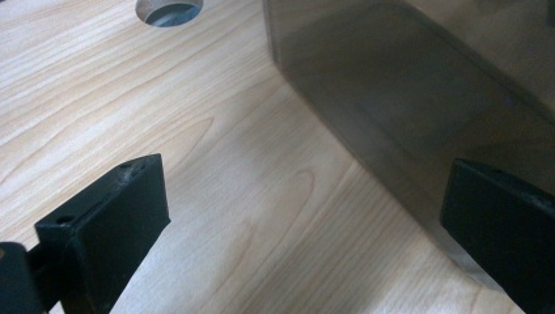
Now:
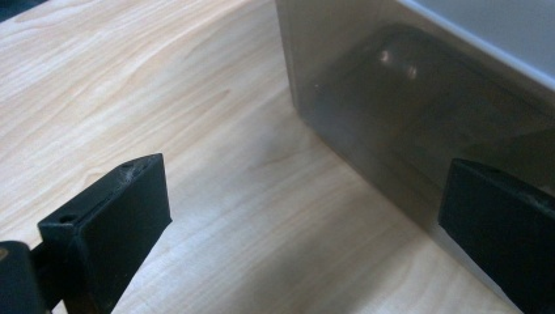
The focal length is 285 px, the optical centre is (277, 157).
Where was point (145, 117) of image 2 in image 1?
out of view
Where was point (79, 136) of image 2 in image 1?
out of view
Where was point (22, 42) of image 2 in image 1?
out of view
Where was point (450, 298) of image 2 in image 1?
out of view
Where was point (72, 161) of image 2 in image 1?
out of view
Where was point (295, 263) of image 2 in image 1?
out of view
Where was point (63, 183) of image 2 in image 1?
out of view
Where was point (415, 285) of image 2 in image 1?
out of view
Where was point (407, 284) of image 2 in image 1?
out of view
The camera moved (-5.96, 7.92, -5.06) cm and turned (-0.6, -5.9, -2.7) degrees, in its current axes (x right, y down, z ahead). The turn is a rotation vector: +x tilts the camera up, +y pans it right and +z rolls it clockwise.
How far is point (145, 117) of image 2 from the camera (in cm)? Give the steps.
Same point in image 1: out of view, so can't triangulate
Estimated depth: about 19.3 cm
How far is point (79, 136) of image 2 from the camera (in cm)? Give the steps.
Same point in image 1: out of view, so can't triangulate
Estimated depth: about 18.9 cm
